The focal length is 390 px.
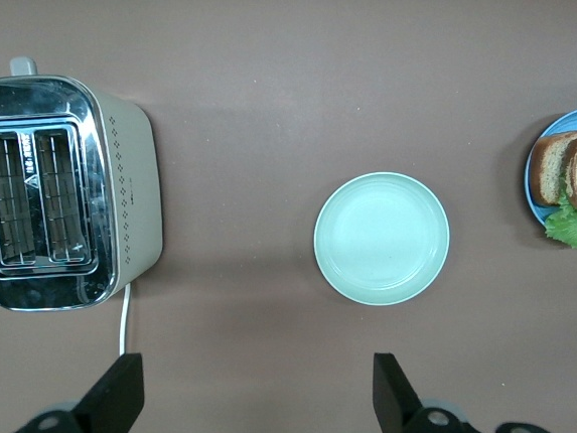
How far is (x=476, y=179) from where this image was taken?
0.59m

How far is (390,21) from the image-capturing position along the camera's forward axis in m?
0.56

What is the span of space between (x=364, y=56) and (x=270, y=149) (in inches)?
7.48

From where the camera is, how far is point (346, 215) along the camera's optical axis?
585 millimetres

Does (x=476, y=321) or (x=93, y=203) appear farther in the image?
(x=476, y=321)

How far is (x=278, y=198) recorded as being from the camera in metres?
0.59

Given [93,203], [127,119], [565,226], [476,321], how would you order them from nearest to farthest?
[93,203], [127,119], [565,226], [476,321]

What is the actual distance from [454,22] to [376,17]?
4.47 inches

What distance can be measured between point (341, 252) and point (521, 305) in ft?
0.98

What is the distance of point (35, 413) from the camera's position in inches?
24.61

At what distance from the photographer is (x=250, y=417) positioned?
0.63 m

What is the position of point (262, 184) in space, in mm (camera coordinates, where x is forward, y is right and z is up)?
(584, -39, 47)

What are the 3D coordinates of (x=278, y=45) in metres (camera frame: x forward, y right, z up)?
(0.559, -0.015, 0.246)

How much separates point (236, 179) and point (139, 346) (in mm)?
307

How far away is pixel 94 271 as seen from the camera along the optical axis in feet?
1.35

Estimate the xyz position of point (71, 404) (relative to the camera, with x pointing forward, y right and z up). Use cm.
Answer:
(62.3, -35.0, -30.4)

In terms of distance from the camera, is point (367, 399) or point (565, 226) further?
point (367, 399)

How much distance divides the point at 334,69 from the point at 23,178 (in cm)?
42.2

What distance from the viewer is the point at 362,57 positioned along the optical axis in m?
0.56

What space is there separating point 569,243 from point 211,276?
20.71 inches

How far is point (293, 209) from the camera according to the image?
1.934ft

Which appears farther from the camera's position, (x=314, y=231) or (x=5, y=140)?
(x=314, y=231)

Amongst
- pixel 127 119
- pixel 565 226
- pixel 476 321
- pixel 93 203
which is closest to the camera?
pixel 93 203
